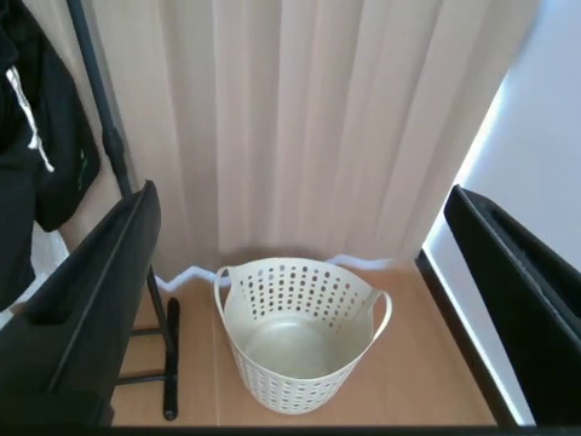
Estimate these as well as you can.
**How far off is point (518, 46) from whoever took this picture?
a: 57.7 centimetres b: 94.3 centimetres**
b

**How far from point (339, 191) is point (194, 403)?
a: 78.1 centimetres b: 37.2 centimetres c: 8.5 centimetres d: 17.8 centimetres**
a

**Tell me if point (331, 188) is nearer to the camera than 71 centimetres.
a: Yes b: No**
b

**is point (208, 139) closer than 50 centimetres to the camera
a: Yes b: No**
b

